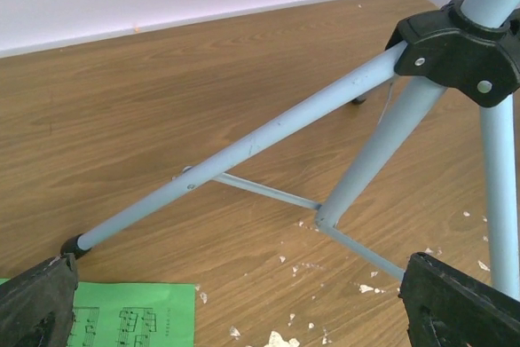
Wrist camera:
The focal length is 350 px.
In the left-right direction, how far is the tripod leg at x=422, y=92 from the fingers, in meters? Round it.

right: 0.10m

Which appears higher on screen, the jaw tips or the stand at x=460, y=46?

the stand at x=460, y=46

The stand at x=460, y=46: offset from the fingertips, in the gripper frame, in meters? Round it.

right: 0.10m, up: 0.05m, forward: 0.09m

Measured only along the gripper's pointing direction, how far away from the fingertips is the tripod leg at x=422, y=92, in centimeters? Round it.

12cm

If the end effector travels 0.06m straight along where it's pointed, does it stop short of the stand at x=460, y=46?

yes

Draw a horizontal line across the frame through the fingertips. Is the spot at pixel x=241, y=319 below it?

yes

